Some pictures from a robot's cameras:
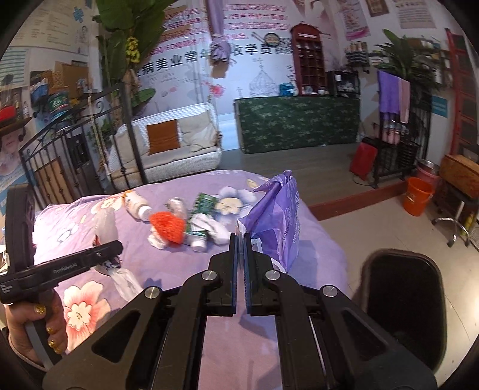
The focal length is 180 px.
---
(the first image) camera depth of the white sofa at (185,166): 149 centimeters
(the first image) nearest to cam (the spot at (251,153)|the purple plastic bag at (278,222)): the purple plastic bag at (278,222)
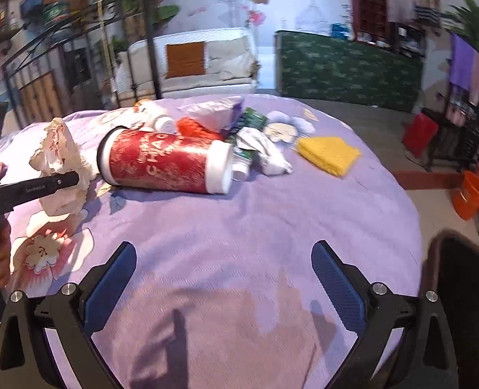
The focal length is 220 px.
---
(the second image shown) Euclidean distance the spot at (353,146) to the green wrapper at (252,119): 19 centimeters
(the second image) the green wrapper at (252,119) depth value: 35 centimeters
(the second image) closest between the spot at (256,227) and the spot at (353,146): the spot at (256,227)
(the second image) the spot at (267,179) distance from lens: 30 centimeters
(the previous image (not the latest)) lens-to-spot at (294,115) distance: 223 centimeters
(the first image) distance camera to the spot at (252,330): 18 centimeters
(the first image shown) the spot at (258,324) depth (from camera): 19 centimeters
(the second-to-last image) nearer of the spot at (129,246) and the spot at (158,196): the spot at (129,246)
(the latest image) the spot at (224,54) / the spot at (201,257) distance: 188 centimeters
